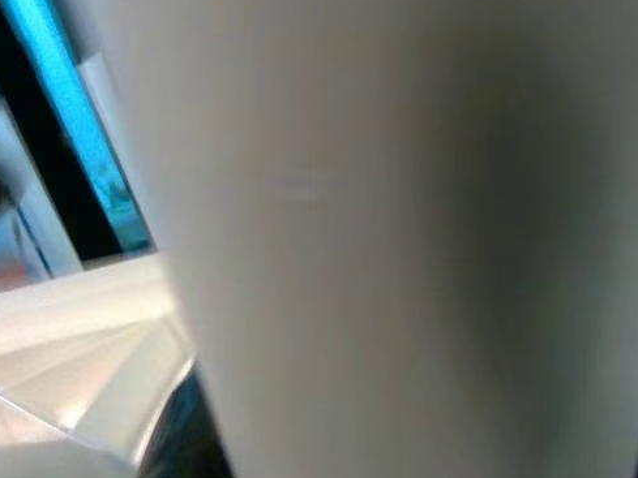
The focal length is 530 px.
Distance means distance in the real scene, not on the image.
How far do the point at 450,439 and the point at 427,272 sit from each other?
2.1 centimetres

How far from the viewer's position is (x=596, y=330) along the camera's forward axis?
4.6 centimetres

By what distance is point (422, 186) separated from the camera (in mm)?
38

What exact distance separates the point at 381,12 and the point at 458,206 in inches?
0.59

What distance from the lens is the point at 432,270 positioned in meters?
0.042

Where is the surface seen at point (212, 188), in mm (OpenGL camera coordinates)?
(-10, 5, -49)

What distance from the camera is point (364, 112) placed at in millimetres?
37

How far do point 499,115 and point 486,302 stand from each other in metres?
0.016

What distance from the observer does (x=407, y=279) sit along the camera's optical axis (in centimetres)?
4.2

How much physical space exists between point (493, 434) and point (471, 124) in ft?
0.110

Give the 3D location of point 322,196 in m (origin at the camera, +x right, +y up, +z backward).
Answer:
(0.000, 0.003, -0.040)

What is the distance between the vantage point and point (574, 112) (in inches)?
1.51

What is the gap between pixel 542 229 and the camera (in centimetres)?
4.1

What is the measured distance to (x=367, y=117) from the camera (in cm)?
3.8

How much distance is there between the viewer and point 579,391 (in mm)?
49

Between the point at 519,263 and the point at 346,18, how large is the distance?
24 mm

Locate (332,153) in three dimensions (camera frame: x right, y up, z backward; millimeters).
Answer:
(1, 6, -38)
